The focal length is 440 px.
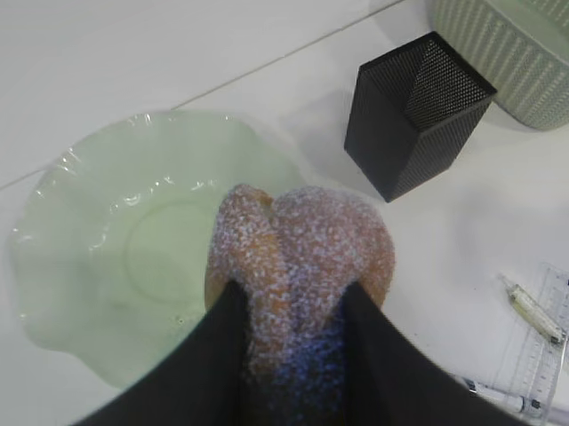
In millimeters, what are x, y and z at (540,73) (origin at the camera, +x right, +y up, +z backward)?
(214, 105, -369)

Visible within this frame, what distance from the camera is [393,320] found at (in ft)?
1.130

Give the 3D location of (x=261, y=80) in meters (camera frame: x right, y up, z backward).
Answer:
(-0.024, 0.124, -0.457)

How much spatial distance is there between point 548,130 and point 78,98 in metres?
0.465

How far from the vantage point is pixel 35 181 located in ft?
1.308

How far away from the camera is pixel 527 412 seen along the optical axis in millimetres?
309

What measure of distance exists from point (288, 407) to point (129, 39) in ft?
1.562

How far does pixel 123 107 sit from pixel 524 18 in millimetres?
450

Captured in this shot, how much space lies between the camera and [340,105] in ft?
1.452

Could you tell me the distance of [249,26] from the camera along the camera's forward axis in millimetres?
493

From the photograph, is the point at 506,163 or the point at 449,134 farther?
the point at 506,163

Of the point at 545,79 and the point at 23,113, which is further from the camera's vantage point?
the point at 23,113

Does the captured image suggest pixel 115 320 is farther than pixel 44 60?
No

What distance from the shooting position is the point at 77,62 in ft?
1.530

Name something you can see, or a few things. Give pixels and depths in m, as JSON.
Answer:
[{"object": "pale green plate", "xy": [81, 267], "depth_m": 0.345}, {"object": "sugared bread", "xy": [298, 249], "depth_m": 0.110}]

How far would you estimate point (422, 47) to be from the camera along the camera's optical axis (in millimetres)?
342

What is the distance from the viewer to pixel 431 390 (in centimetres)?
7.0

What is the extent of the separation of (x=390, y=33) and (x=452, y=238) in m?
0.246
